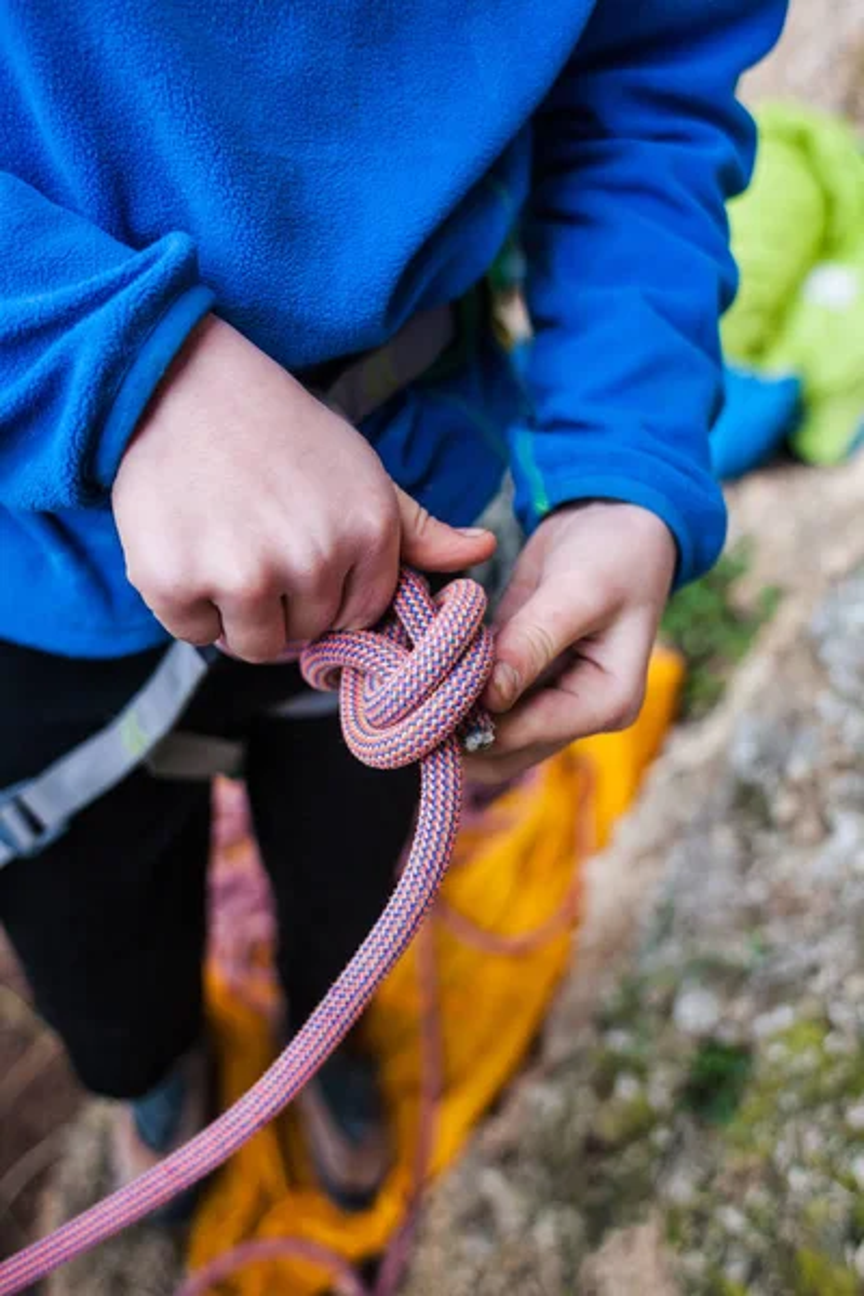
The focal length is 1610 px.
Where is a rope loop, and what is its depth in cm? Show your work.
Position in the image: (411, 675)
Edge pixels: (346, 741), (484, 595)
Span in pixels = √((484 - 346)² + (741 - 595)²) = 201 px
Real span ≈ 7.0 cm
Distance from the camera = focal length · real span / span in pixels = 1610 · 7.0 / 201 = 56.1 cm
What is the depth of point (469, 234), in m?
0.62
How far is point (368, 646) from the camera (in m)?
0.56
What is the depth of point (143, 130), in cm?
55.4
